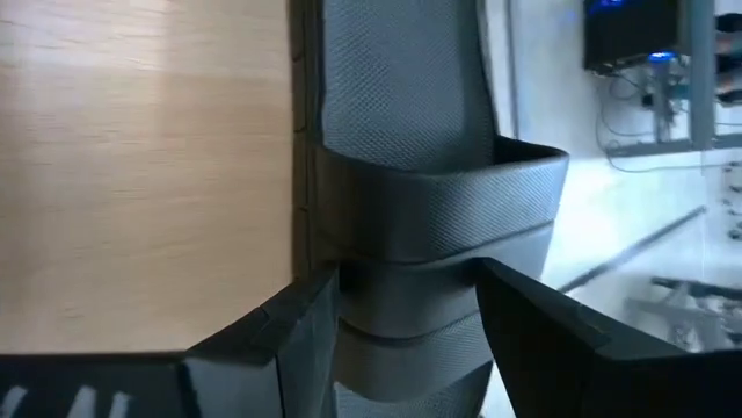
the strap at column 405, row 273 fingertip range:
0.016 metres
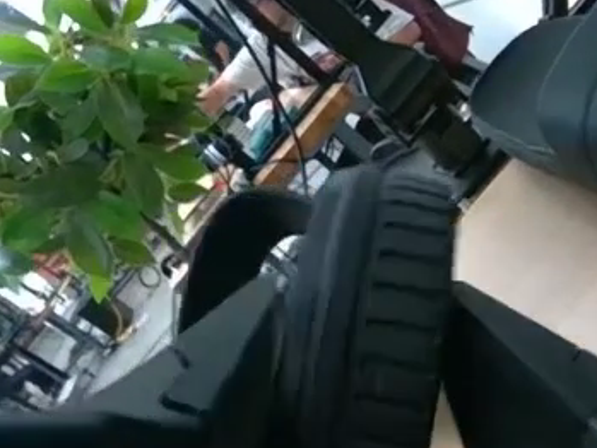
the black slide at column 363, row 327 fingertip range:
0.031 metres
